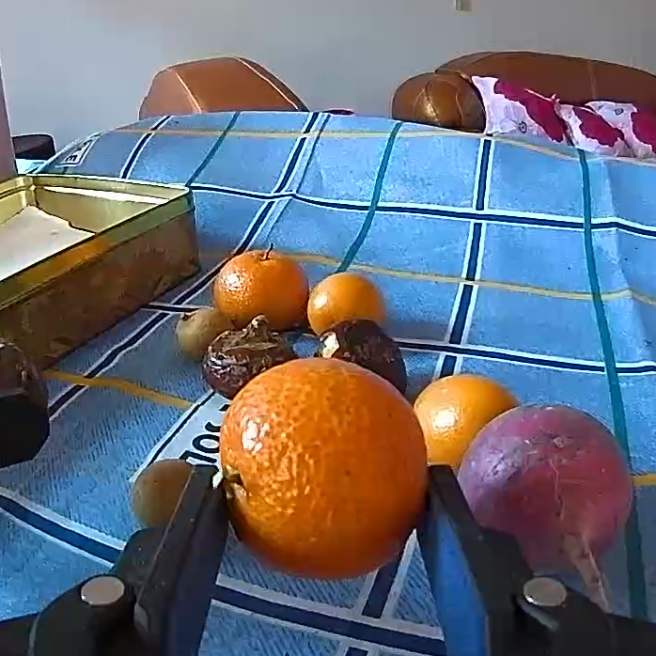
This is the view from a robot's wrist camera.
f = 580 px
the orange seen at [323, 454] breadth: 3.8 cm
